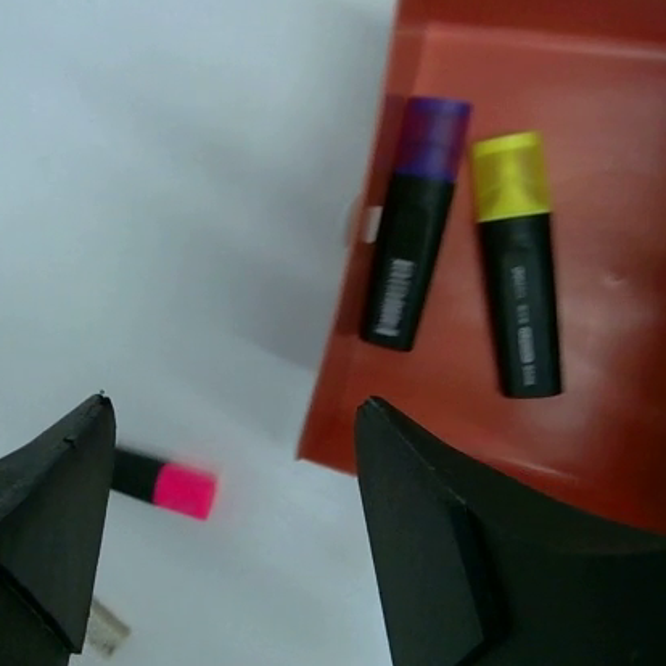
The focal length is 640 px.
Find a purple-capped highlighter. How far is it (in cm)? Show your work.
Location: (422, 184)
Edges: (385, 347), (441, 99)
Apparent size = √((441 − 385)² + (347 − 99)²) = 254 px
Actual size ≈ 10.4 cm
Depth = focal length × actual size / apparent size = 640 × 10.4 / 254 = 26.2 cm
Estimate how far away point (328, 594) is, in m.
0.370
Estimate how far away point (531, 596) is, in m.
0.060
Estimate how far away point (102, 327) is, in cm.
39.2
